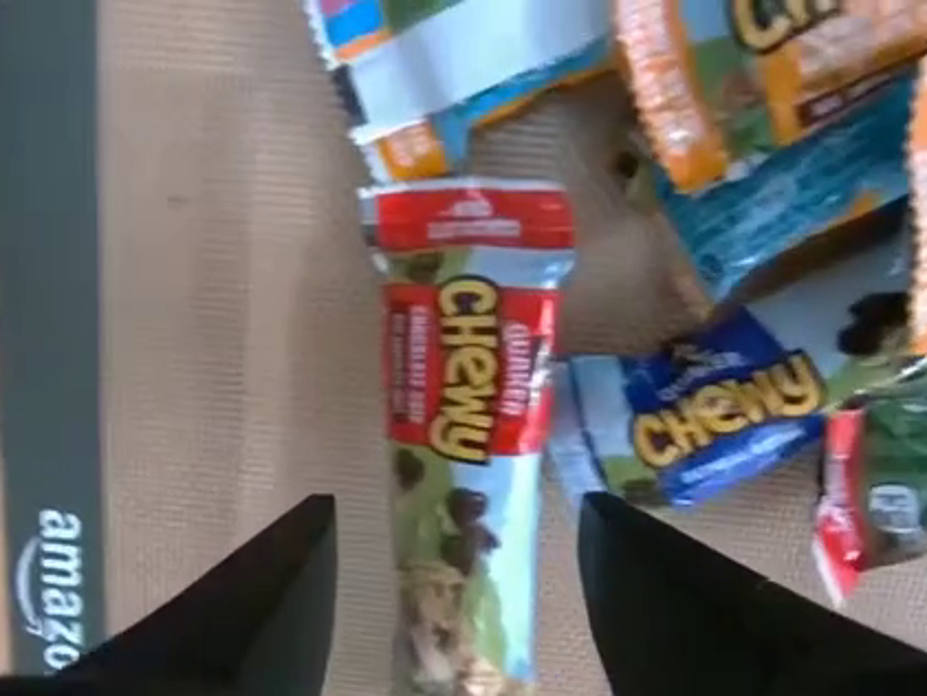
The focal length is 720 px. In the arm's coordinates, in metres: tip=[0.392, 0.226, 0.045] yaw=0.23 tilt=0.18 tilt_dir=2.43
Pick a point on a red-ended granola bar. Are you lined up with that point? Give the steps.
Red-ended granola bar: at (456, 474)
Spot straight below the gripper: (457, 483)
Error right in the image ≈ 0.000 m
Error up in the image ≈ 0.002 m
Image right, in the arm's axes = (cos(yaw), sin(yaw)) = (cos(0.23), sin(0.23)) = (0.974, 0.228)
Image up, in the arm's axes = (-sin(yaw), cos(yaw)) = (-0.228, 0.974)
Move = error right × image right + error up × image up = 0.000 × (0.974, 0.228) + 0.002 × (-0.228, 0.974) = (0.000, 0.002) m
Target = tip + move = (0.392, 0.226) + (0.000, 0.002) = (0.392, 0.228) m
Distance to move = √(0.000² + 0.002²) = 0.002 m
Lined up (within 0.02 m)? 0.002 < 0.02, so yes
